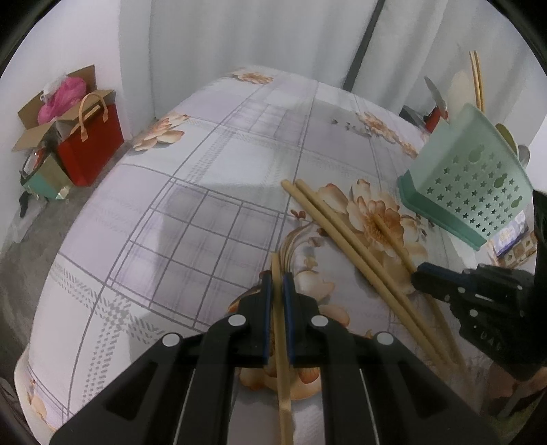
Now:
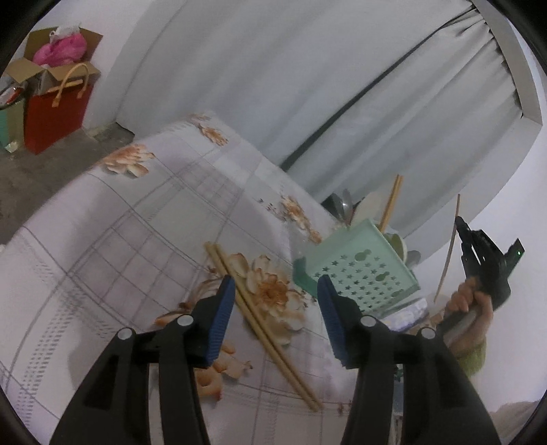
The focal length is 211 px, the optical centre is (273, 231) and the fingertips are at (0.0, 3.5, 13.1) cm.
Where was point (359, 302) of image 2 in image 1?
[479, 220]
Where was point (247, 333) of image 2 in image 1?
[364, 289]
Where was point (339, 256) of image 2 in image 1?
[451, 159]
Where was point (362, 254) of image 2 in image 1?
[475, 152]
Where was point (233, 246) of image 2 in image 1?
[319, 178]
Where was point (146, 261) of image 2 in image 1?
[203, 231]
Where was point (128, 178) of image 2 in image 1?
[160, 148]
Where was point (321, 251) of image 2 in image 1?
[429, 158]
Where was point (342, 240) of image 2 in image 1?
[448, 138]
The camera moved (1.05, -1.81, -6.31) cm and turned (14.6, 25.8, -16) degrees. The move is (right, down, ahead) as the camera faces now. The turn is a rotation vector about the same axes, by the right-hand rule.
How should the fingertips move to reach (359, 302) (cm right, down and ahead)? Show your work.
Same point in image 1: (479, 220)
Lens distortion: too large to triangulate
Depth: about 32.7 cm
Right of the camera: about 14.7 cm
Down from the camera: about 12.2 cm
From the fingertips = (right, down, depth) - fingertips = (14.7, 12.2, 32.7) - (0.0, 3.5, 13.1) = (14.7, 8.7, 19.6) cm
Would closing now pinch that exact spot? no
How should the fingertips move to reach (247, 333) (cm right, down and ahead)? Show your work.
Same point in image 1: (364, 289)
Lens distortion: too large to triangulate
Depth: about 20.0 cm
Right of the camera: about -2.7 cm
Down from the camera: about 10.6 cm
From the fingertips = (right, down, depth) - fingertips = (-2.7, 10.6, 20.0) - (0.0, 3.5, 13.1) = (-2.7, 7.1, 6.9) cm
Would closing now pinch that exact spot? no
